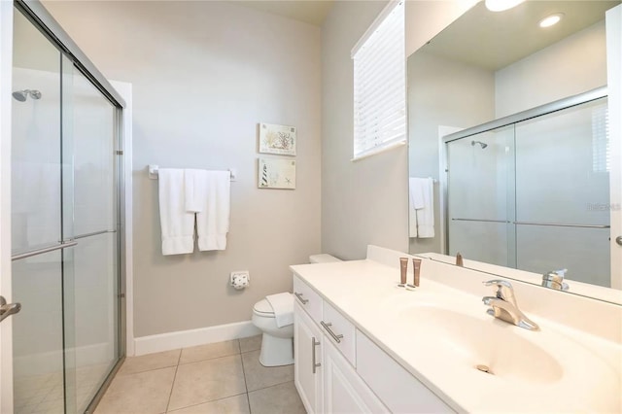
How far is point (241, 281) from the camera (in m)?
2.049
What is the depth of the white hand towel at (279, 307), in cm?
163.7
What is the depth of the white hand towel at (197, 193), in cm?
187.5
